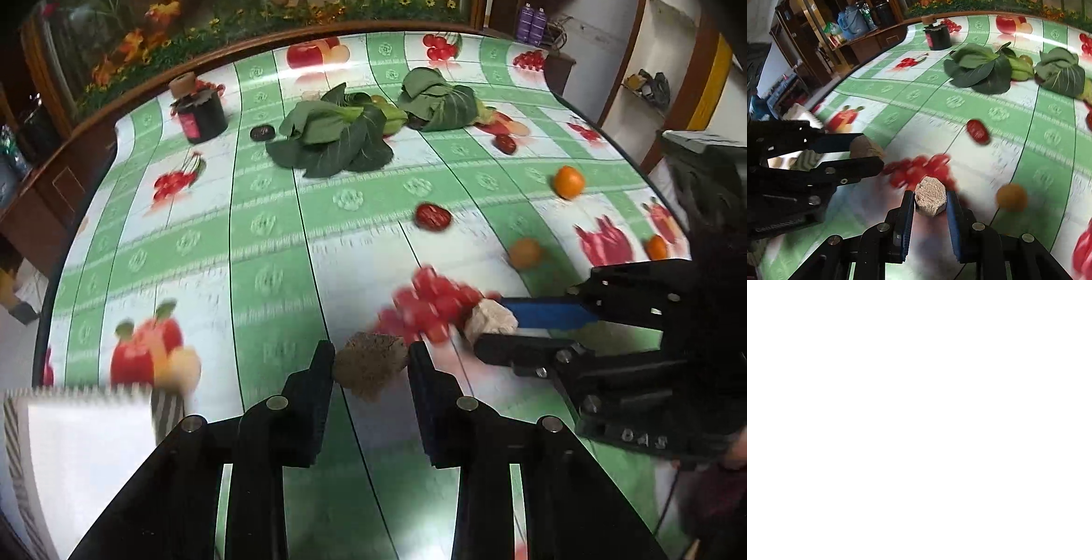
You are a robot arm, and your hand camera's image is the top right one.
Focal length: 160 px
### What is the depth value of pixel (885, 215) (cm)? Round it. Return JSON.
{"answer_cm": 14}

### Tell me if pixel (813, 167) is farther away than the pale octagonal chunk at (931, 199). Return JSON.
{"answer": true}

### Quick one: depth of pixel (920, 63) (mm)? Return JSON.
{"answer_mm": 321}

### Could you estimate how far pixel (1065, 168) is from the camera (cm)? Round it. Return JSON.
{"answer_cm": 11}

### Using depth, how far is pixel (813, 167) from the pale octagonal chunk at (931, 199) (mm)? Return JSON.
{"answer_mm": 204}

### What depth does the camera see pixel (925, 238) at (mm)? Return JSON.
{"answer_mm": 113}

